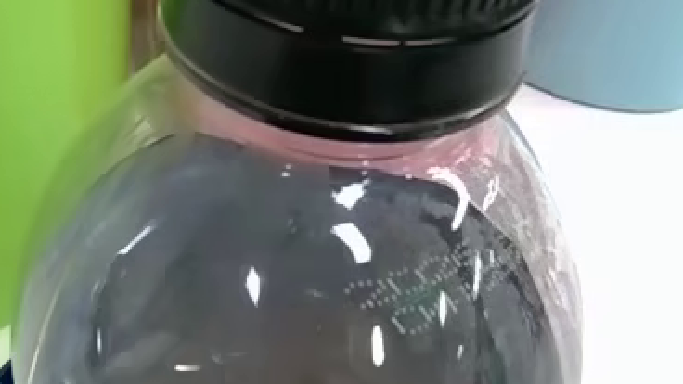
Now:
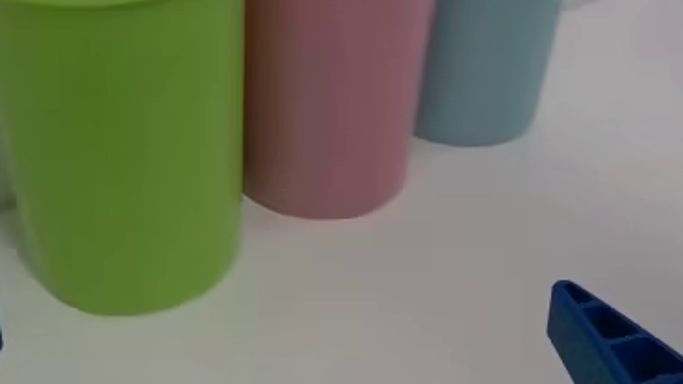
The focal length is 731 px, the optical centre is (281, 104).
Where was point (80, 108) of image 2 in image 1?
out of view
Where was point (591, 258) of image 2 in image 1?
out of view
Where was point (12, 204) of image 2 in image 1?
out of view
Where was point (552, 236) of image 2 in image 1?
out of view
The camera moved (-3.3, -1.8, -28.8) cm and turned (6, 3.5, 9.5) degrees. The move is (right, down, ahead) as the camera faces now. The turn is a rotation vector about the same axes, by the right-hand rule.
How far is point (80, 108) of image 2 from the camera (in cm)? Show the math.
Same point in image 1: out of view, so can't triangulate
Depth by eye ≈ 38.7 cm
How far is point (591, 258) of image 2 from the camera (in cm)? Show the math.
Same point in image 1: out of view, so can't triangulate
Depth by eye ≈ 51.6 cm
